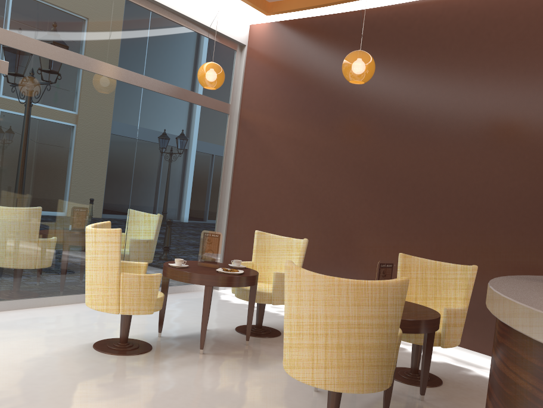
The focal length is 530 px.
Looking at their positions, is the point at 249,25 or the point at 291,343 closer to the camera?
the point at 291,343

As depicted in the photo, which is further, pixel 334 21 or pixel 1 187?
pixel 334 21

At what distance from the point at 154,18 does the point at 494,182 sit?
424 cm

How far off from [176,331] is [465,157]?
340cm

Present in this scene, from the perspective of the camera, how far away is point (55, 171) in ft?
18.0

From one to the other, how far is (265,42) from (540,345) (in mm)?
6290

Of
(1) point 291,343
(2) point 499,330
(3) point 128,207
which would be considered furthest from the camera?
(3) point 128,207

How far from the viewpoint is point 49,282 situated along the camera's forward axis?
5.53 meters

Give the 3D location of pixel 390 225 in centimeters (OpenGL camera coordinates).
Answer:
(136, -25, -601)

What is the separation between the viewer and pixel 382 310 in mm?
2871

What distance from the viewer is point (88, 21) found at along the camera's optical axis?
561 centimetres

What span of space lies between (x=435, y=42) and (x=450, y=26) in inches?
8.6

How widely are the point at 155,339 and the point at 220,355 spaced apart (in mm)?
669

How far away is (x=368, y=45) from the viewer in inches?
251

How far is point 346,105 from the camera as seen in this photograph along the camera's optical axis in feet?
21.4

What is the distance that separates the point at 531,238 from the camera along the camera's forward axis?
485 centimetres

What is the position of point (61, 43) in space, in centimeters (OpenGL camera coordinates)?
(-212, 162, -539)

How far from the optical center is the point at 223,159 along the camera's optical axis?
7503 mm

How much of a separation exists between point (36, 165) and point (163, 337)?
214cm

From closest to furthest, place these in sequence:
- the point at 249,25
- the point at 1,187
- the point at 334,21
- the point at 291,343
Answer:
the point at 291,343
the point at 1,187
the point at 334,21
the point at 249,25

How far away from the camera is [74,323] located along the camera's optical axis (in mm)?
5019

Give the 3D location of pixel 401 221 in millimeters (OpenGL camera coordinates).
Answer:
(1463, -198, -5913)

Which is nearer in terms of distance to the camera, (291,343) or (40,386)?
(291,343)
